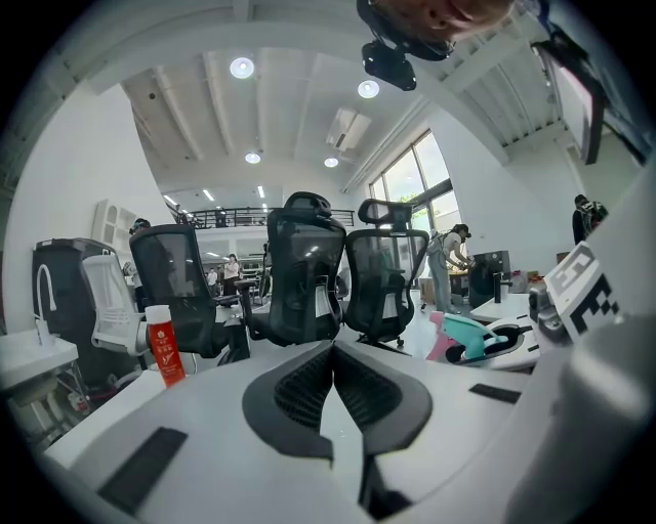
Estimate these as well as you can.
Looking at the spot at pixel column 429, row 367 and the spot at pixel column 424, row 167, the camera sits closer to the spot at pixel column 429, row 367.
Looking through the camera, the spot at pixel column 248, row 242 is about 16.3 feet away.
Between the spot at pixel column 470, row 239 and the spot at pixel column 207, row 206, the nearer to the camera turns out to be the spot at pixel column 470, row 239.
